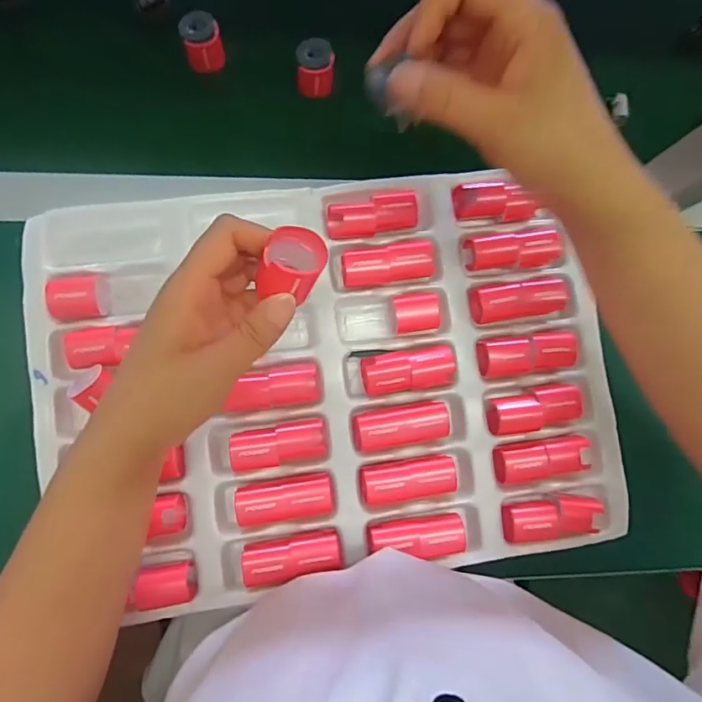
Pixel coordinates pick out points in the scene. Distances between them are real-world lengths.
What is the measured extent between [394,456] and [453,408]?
0.063 meters

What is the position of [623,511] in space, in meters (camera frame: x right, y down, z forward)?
(0.222, 0.131, 0.409)

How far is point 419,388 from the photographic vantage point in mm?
405

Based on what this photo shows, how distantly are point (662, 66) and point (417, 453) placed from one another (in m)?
0.392

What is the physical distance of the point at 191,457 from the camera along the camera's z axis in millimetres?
386

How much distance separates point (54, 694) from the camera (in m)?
0.275

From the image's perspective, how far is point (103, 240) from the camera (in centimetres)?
40.9

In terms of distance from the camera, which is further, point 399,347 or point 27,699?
point 399,347

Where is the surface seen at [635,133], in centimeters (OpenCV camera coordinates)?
(25.8, -19.7, 45.5)

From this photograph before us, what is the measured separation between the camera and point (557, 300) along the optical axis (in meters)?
0.415

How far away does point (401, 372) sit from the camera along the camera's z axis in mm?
393

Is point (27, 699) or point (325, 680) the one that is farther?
point (27, 699)

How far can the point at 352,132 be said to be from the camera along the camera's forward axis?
3.109 feet

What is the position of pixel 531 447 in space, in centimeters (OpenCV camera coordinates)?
(14.4, 7.7, 40.1)

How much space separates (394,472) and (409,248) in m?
0.176

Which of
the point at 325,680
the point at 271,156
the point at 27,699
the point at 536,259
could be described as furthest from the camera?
the point at 271,156

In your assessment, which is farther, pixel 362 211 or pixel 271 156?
pixel 271 156

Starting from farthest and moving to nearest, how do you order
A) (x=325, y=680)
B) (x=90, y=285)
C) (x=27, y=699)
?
(x=90, y=285) > (x=27, y=699) > (x=325, y=680)

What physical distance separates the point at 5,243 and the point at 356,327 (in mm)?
310

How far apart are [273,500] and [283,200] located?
0.243 meters

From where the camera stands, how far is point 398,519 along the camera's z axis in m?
0.402

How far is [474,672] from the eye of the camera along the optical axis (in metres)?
0.227

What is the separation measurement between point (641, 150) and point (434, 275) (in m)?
0.227
